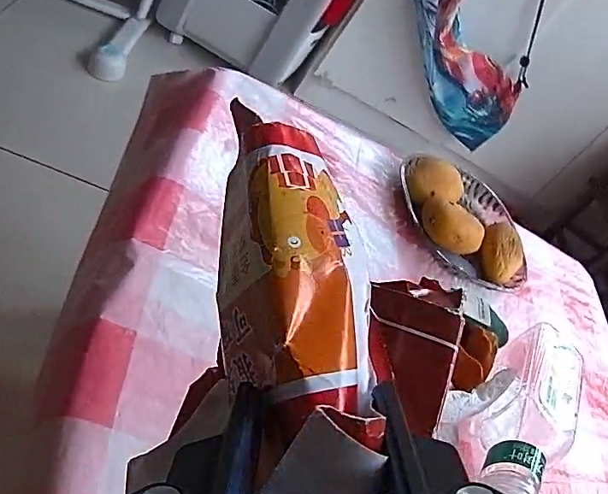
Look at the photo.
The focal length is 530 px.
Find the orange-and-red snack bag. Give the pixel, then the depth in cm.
[288, 292], 11 centimeters
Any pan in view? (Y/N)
N.
